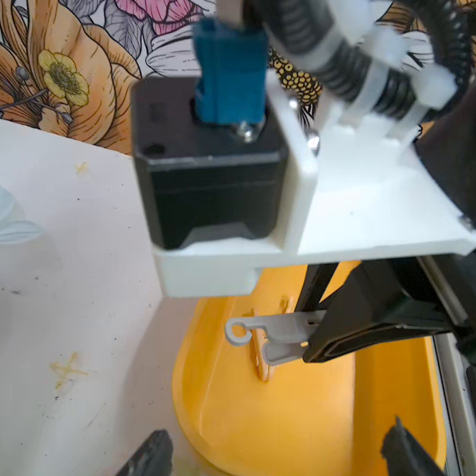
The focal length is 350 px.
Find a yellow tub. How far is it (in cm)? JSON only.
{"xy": [295, 430], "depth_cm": 25.3}
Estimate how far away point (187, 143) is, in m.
0.07
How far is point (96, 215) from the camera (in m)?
0.35
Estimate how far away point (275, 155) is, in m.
0.07
